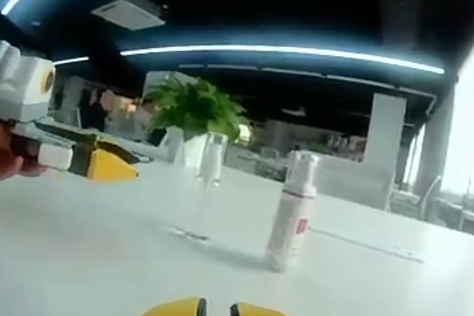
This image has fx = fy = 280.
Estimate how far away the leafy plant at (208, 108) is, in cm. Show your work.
Real size ≈ 29.5 cm
Edges: (156, 107), (242, 110)
Apparent size = sqrt((242 - 156)^2 + (110 - 107)^2) = 86 px
Depth = focal length * real size / apparent size = 280 * 29.5 / 86 = 96.0 cm
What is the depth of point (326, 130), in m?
5.111
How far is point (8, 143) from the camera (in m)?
0.222
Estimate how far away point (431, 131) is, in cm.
405.9
